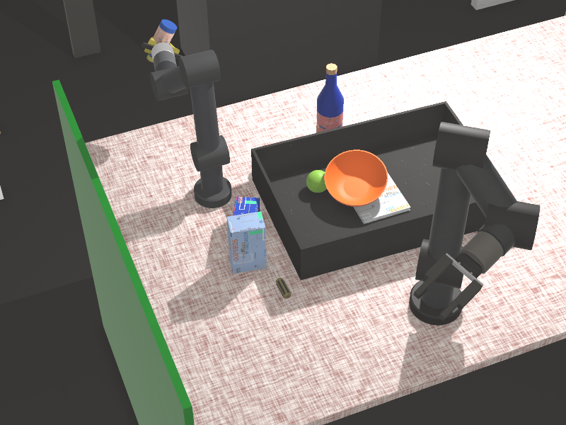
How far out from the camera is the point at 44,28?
16.324ft

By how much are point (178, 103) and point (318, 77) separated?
0.63 meters

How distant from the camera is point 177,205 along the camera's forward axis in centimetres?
294.9

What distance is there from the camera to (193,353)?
259.8 cm

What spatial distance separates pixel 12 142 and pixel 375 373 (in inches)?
95.19

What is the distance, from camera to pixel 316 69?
4.65m

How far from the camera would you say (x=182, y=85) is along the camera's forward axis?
109.97 inches

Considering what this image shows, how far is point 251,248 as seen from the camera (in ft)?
8.92

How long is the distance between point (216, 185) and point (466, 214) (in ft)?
2.50

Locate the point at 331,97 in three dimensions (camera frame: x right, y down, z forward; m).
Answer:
(0.135, -0.321, 2.939)

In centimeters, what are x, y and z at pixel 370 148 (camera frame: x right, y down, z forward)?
(25.6, -18.8, 308.6)

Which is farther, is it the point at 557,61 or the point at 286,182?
the point at 557,61

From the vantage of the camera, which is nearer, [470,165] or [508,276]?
[470,165]

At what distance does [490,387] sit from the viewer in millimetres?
3565

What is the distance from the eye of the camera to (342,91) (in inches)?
129.54

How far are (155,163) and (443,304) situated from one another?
96.2 centimetres

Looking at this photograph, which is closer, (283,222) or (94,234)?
(283,222)
